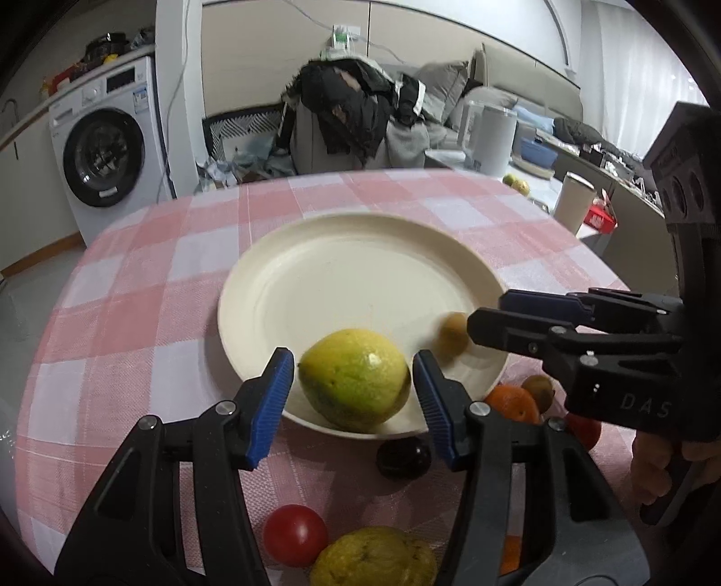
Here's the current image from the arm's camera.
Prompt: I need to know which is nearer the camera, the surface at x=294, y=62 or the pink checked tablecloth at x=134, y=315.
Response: pink checked tablecloth at x=134, y=315

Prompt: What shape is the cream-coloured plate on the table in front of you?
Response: The plate is round.

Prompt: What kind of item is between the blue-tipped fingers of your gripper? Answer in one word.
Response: Fruit

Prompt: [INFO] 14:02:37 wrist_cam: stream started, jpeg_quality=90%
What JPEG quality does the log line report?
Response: 90%

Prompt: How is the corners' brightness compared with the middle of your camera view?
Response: Darker, with black corners

